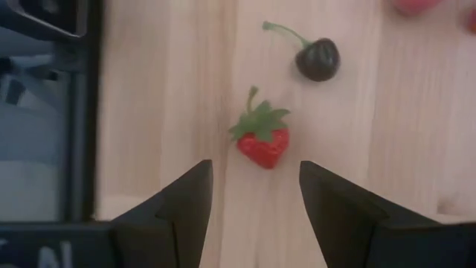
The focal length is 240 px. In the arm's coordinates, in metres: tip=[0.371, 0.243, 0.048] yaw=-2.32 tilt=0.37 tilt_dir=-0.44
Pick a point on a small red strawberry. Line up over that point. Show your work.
Small red strawberry: pixel (260, 132)
Where the gripper would land: (262, 163)
Error right in the picture ≈ -0.001 m
Error up in the picture ≈ 0.019 m
Picture right, in the arm's axes = (cos(yaw), sin(yaw)) = (cos(-2.32), sin(-2.32)) = (-0.681, -0.732)
Picture up, in the arm's axes = (-sin(yaw), cos(yaw)) = (0.732, -0.681)
Move = error right · picture right + error up · picture up = -0.001 · (-0.681, -0.732) + 0.019 · (0.732, -0.681) = (0.015, -0.012) m
Target = tip + move = (0.371, 0.243) + (0.015, -0.012) = (0.386, 0.231) m
Distance to move = √(0.015² + (-0.012)²) = 0.019 m
Lined up to begin with (within 0.02 m)? 0.019 < 0.02, so yes
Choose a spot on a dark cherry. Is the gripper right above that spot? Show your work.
Dark cherry: pixel (317, 58)
Where the gripper would land: (262, 163)
Error right in the picture ≈ 0.032 m
Error up in the picture ≈ 0.063 m
Picture right, in the arm's axes = (cos(yaw), sin(yaw)) = (cos(-2.32), sin(-2.32)) = (-0.681, -0.732)
Picture up, in the arm's axes = (-sin(yaw), cos(yaw)) = (0.732, -0.681)
Move = error right · picture right + error up · picture up = 0.032 · (-0.681, -0.732) + 0.063 · (0.732, -0.681) = (0.024, -0.066) m
Target = tip + move = (0.371, 0.243) + (0.024, -0.066) = (0.395, 0.177) m
Distance to move = √(0.024² + (-0.066)²) = 0.070 m
Lined up (within 0.02 m)? 0.070 ≥ 0.02, so no
